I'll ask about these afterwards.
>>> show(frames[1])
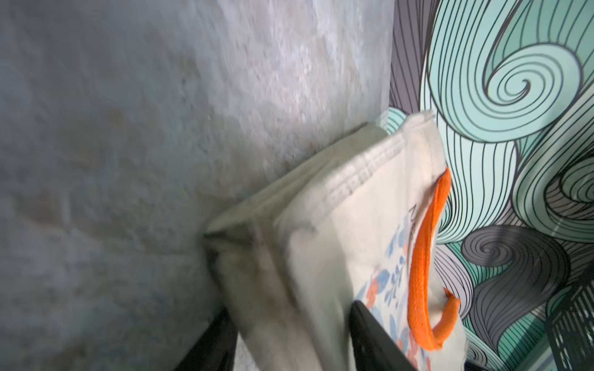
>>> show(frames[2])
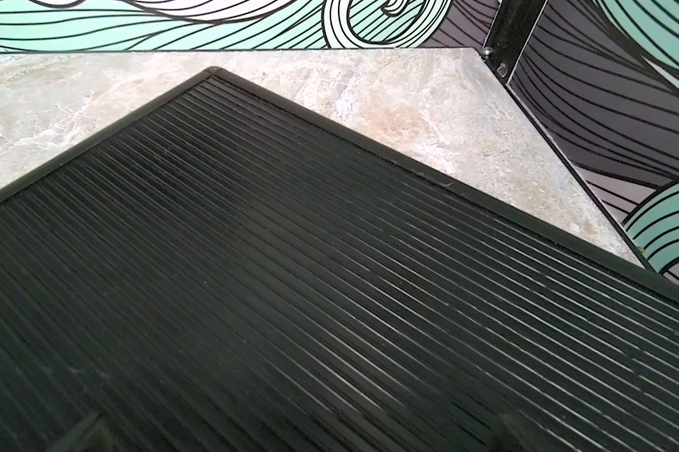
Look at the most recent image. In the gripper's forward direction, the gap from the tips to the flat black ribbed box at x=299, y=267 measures 71 mm.
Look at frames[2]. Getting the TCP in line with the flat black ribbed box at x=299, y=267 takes 2 mm right and 2 mm up.
